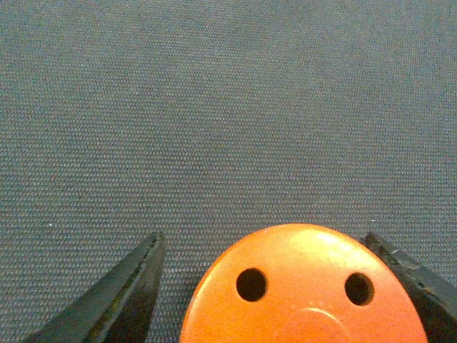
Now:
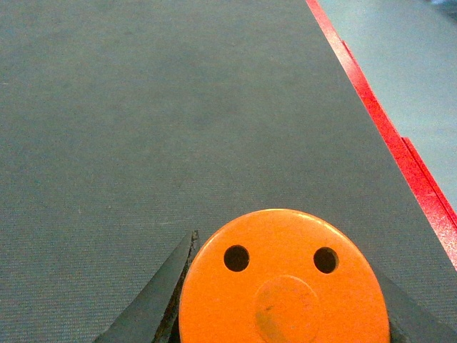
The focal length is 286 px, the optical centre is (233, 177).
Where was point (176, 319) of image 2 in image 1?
on the gripper
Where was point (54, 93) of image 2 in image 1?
out of view
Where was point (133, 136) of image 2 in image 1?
[102, 49]
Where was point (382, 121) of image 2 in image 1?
out of view
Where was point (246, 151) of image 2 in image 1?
[343, 99]
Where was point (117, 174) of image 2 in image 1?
[65, 140]
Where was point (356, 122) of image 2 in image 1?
out of view
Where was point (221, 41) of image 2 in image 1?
out of view
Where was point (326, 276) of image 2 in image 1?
on the gripper
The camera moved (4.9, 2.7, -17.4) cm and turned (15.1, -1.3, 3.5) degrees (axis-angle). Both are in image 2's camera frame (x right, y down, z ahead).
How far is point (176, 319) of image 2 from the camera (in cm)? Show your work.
Match in image 1: it moves with the camera, so can't triangulate
Estimated depth ≈ 6.5 cm
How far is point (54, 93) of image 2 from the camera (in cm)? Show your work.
Match in image 1: out of view, so can't triangulate
Estimated depth ≈ 39.9 cm
